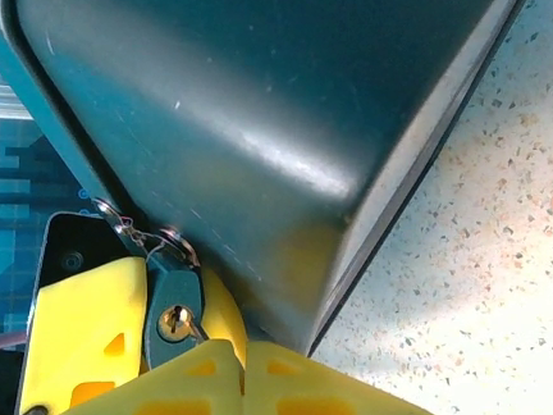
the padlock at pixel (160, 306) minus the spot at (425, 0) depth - 1.9 inches
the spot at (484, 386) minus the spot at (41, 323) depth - 3.9 inches
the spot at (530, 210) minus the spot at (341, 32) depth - 5.4 inches
